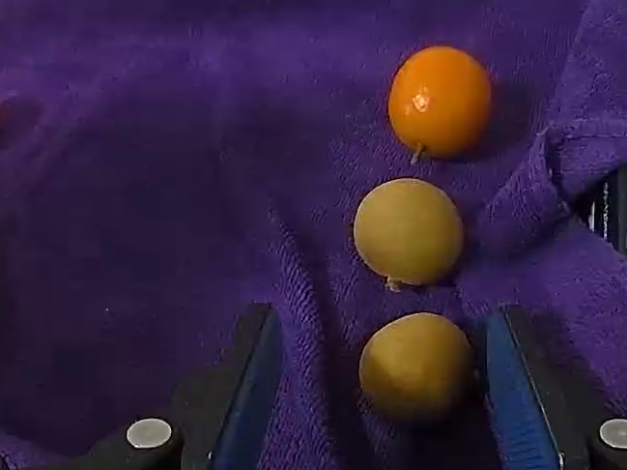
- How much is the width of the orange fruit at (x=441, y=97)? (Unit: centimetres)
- Probably around 2.9 cm.
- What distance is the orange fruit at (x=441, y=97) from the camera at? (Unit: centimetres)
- Approximately 16.7 cm.
